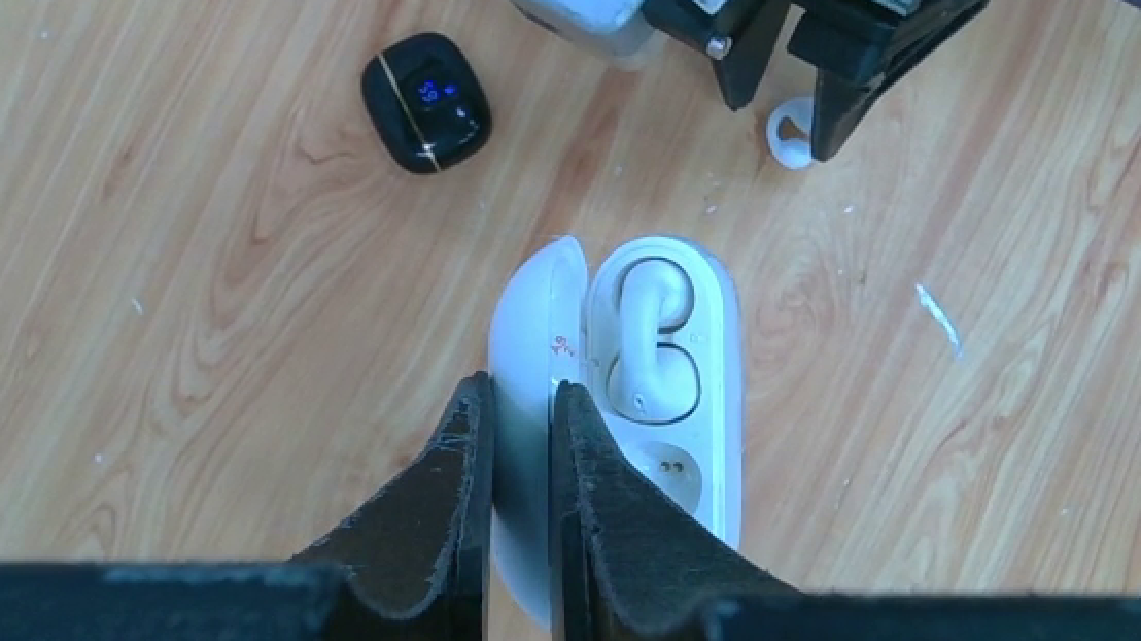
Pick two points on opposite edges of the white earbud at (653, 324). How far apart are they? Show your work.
Physical size ≈ 2.7 cm
Opposite edges: (653, 260), (653, 423)
Apparent size = 423 - 260 = 163 px
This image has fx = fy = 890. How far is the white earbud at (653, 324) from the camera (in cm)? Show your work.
Depth = focal length * physical size / apparent size = 890 * 2.7 / 163 = 14.7 cm
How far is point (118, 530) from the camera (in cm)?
36.4
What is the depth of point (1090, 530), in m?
0.340
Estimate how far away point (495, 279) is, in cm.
36.2
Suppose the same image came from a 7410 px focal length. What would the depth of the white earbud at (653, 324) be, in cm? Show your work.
Depth = focal length * physical size / apparent size = 7410 * 2.7 / 163 = 122.7 cm
